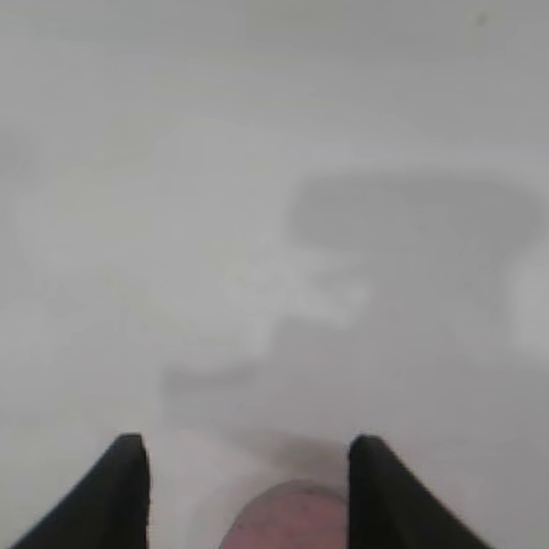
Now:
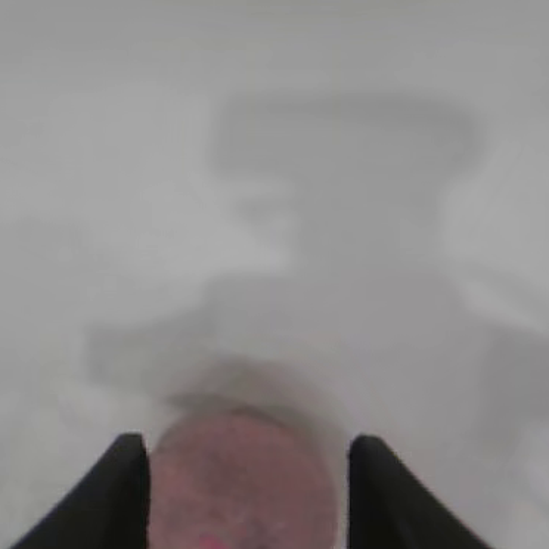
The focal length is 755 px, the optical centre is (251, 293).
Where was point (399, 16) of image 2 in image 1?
[458, 128]
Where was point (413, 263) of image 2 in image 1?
[477, 352]
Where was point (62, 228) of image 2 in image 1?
[152, 316]
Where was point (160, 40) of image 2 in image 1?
[242, 151]
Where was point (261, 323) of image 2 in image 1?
[332, 406]
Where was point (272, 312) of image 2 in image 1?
[342, 395]
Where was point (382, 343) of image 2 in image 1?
[449, 427]
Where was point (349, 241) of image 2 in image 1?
[414, 330]
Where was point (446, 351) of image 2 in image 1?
[511, 437]
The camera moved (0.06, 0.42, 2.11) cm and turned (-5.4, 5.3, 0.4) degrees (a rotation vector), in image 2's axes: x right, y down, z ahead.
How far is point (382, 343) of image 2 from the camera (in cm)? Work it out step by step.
In image 1: (449, 427)
Lens distortion: small
With the camera's turn undone = (449, 427) rotated by (5.4, -5.3, -0.4) degrees = (375, 352)
Parallax in y = 352 − 343 = 9 px, too small to triangulate
Depth ≈ 24.1 cm
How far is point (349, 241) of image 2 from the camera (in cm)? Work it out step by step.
In image 1: (414, 330)
Lens distortion: small
With the camera's turn undone = (414, 330) rotated by (5.4, -5.3, -0.4) degrees = (342, 258)
Parallax in y = 258 − 241 = 17 px
Pixels from centre = 258 − 293 = -35 px
Depth = (focal length × move down − pixels from centre × move ahead) / parallax = (755 × 0.42 − (-35) × 2.11) / 17 = (317.1 − (-73.85)) / 17 = 390.95 / 17 = 23.0 cm
